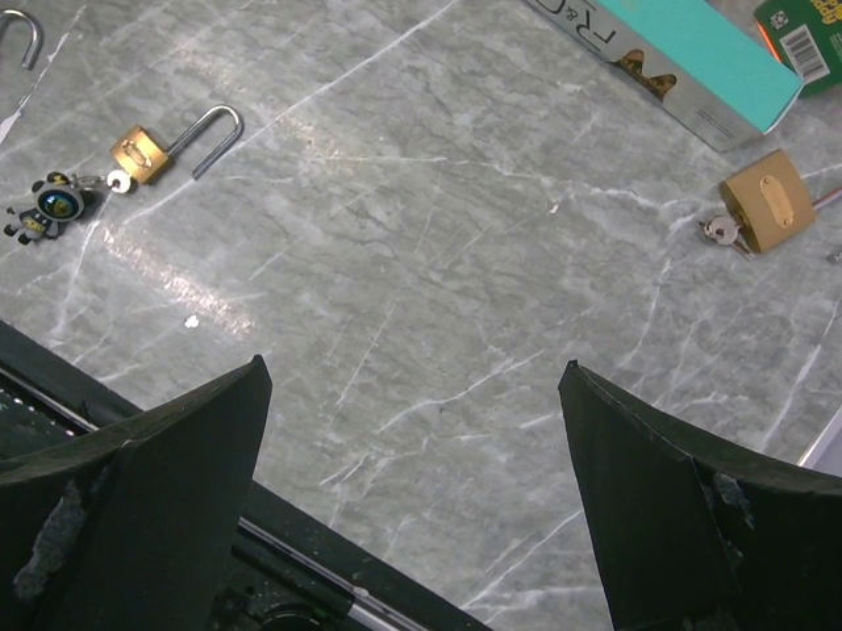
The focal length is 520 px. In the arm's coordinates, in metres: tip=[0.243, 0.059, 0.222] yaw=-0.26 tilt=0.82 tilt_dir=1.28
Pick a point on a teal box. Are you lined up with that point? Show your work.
Teal box: pixel (708, 72)
Spot straight below the gripper: (417, 321)
Offset right in the picture ≈ 0.177 m
Offset up in the picture ≈ 0.155 m
Picture right, in the arm's axes = (cos(yaw), sin(yaw)) = (cos(-0.26), sin(-0.26)) = (0.966, -0.257)
Picture up, in the arm's axes = (-sin(yaw), cos(yaw)) = (0.257, 0.966)
Move = offset right * picture right + offset up * picture up = 0.177 * (0.966, -0.257) + 0.155 * (0.257, 0.966) = (0.211, 0.104) m
Target = tip + move = (0.243, 0.059) + (0.211, 0.104) = (0.454, 0.163) m
Distance to move = sqrt(0.211^2 + 0.104^2) = 0.235 m
Lined up (within 0.02 m)? 0.235 >= 0.02, so no
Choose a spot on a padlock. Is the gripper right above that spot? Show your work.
Padlock: pixel (767, 197)
Spot straight below the gripper: (417, 321)
Offset right in the picture ≈ 0.240 m
Offset up in the picture ≈ 0.086 m
Picture right, in the arm's axes = (cos(yaw), sin(yaw)) = (cos(-0.26), sin(-0.26)) = (0.966, -0.257)
Picture up, in the arm's axes = (-sin(yaw), cos(yaw)) = (0.257, 0.966)
Move = offset right * picture right + offset up * picture up = 0.240 * (0.966, -0.257) + 0.086 * (0.257, 0.966) = (0.254, 0.021) m
Target = tip + move = (0.243, 0.059) + (0.254, 0.021) = (0.497, 0.080) m
Distance to move = sqrt(0.254^2 + 0.021^2) = 0.255 m
Lined up (within 0.02 m)? 0.255 >= 0.02, so no
